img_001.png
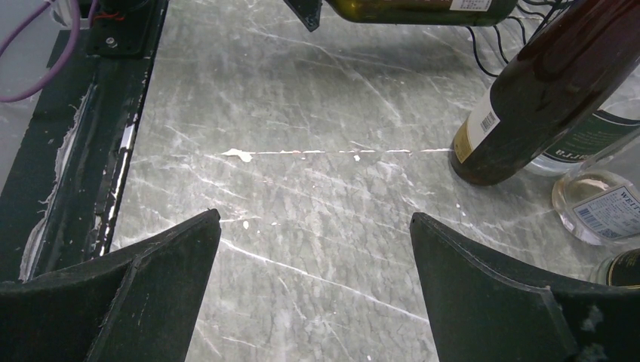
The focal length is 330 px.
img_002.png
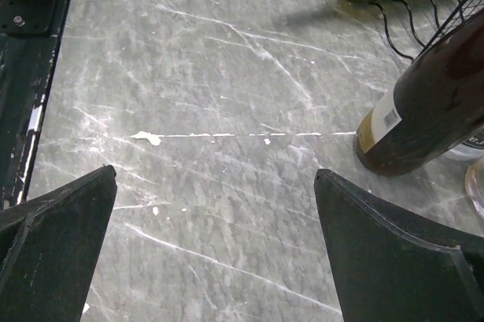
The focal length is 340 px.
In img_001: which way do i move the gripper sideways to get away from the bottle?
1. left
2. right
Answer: 1
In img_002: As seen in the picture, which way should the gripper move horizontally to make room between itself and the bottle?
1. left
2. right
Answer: 1
